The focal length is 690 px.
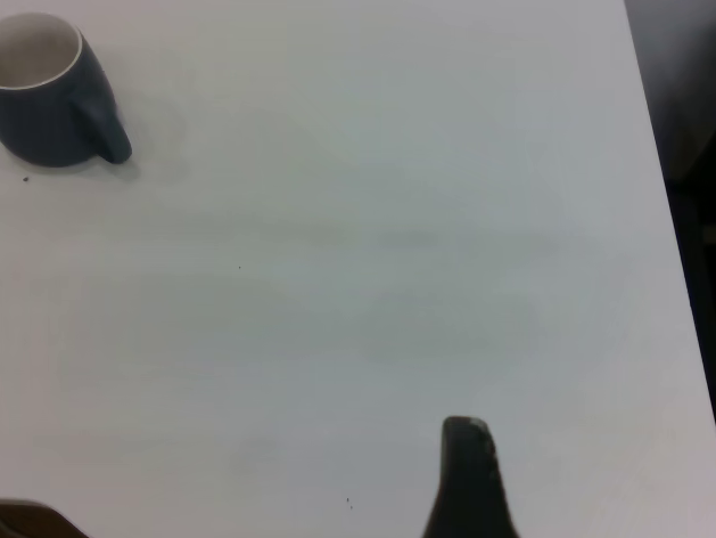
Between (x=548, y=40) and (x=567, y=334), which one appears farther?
(x=548, y=40)

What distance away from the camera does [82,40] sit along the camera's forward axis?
50.8cm

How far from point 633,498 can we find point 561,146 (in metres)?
0.290

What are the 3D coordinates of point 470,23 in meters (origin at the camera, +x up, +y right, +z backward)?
(0.231, 0.106, -0.660)

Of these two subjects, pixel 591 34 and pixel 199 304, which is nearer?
pixel 199 304

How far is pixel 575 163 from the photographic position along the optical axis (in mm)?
589

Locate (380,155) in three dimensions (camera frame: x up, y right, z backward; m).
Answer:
(0.095, 0.019, -0.584)

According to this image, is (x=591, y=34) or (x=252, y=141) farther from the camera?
(x=591, y=34)

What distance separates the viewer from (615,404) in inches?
19.32

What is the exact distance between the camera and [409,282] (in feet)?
1.735

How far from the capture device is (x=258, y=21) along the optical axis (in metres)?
0.649

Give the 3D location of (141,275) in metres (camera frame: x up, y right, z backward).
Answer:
(-0.005, -0.162, -0.521)

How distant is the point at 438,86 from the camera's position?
622mm

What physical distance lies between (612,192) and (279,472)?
0.349 meters

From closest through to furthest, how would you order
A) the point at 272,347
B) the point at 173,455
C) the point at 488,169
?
1. the point at 173,455
2. the point at 272,347
3. the point at 488,169

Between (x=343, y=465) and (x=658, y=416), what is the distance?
8.77 inches

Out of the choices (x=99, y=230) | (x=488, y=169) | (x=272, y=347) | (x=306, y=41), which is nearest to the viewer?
(x=272, y=347)

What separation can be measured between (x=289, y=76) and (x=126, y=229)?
20.1 cm

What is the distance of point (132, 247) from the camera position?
0.531 metres

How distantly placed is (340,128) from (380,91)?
0.055m

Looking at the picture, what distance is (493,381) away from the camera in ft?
1.622

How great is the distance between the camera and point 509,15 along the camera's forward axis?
0.667 m

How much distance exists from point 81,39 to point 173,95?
0.106m
